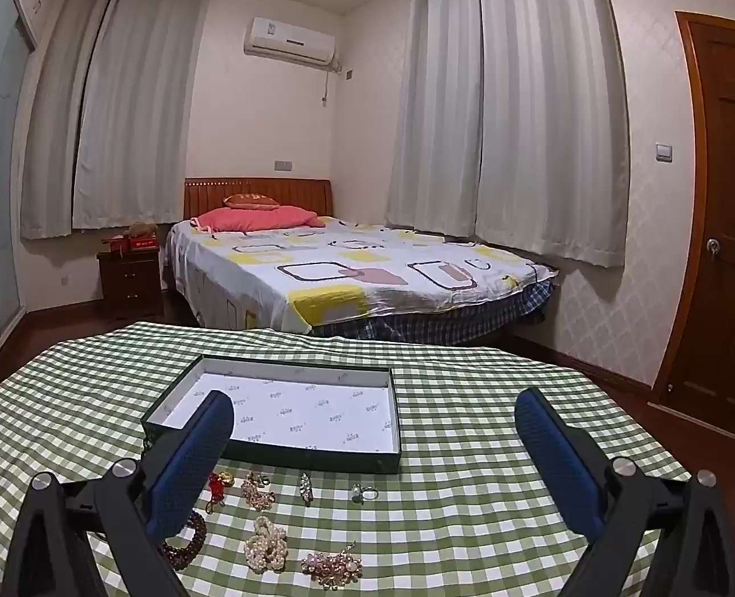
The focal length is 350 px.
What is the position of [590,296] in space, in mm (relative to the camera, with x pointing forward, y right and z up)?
(1507, 1136, 10)

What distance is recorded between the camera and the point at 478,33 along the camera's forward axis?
161.7cm

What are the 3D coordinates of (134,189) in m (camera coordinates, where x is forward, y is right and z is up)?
(2.040, -1.713, 0.799)

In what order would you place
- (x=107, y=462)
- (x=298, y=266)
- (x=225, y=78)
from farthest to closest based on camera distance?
(x=225, y=78) → (x=298, y=266) → (x=107, y=462)

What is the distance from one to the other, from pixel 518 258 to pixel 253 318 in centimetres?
133.6

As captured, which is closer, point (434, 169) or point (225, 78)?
point (434, 169)

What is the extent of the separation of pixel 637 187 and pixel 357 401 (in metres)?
1.628

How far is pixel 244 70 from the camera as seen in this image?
2.362m

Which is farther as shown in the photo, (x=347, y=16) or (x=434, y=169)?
(x=347, y=16)

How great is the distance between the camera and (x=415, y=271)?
1.224 meters

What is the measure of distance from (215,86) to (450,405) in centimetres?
293.8

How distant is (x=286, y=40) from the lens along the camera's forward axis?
92.42 inches

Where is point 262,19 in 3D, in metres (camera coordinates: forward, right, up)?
(2.147, -0.904, 2.388)

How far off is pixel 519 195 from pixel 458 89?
0.821 meters

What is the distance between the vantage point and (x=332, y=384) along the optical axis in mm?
555

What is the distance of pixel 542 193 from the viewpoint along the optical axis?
5.017 ft

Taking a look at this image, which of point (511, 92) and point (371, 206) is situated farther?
point (371, 206)

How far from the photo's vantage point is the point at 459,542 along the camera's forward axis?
265 millimetres

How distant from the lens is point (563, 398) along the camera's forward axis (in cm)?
52.2

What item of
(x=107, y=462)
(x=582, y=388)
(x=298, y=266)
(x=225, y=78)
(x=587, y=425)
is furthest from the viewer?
(x=225, y=78)

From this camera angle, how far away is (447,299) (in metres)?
1.131

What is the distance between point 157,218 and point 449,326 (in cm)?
223.2

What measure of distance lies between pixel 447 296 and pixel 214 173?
89.89 inches
